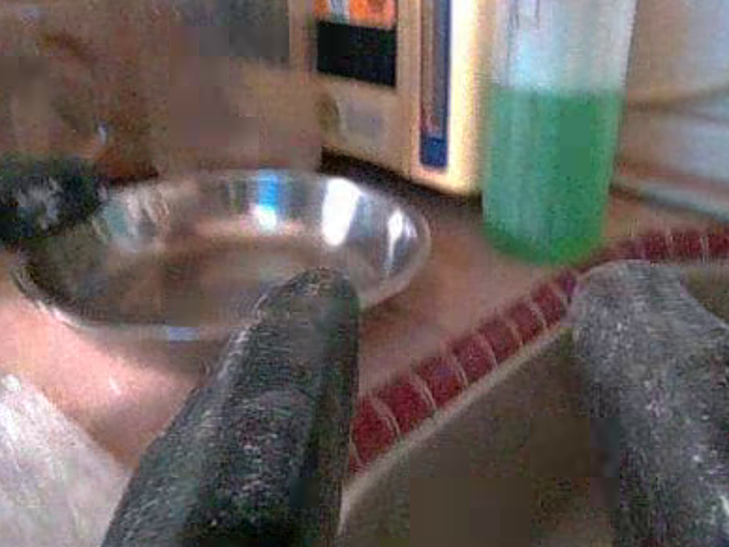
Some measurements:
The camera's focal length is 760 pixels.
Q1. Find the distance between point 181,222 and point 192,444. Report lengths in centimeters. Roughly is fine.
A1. Around 30 centimeters, point to point.

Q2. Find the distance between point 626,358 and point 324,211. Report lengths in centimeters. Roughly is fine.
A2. Around 28 centimeters, point to point.

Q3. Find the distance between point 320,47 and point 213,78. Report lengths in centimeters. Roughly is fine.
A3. Around 6 centimeters, point to point.

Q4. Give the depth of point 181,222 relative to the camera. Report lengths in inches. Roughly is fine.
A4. 14 inches from the camera.

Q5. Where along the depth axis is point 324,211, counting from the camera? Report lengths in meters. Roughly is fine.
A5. Depth: 0.35 meters.

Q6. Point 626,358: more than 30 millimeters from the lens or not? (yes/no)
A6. yes

